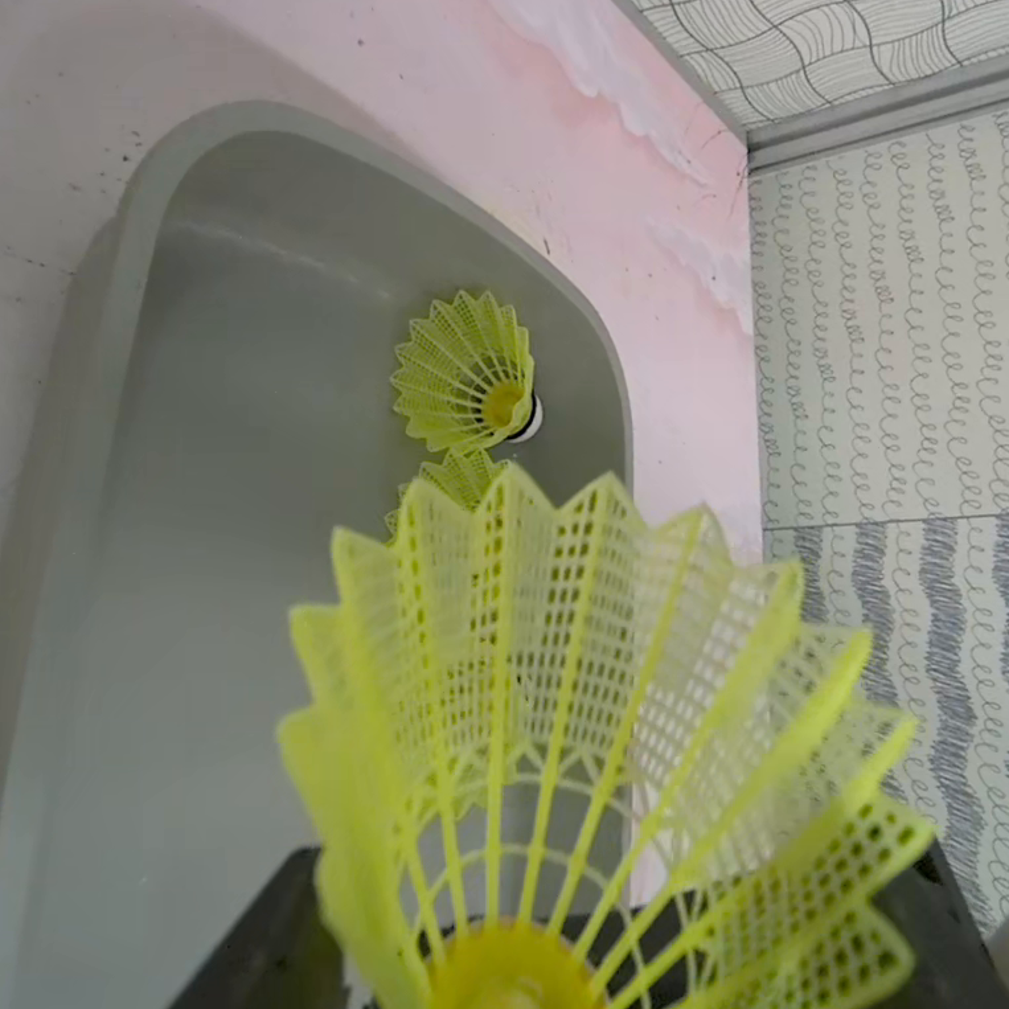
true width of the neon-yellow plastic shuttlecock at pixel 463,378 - 6.0cm
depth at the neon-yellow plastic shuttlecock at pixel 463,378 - 38.2cm
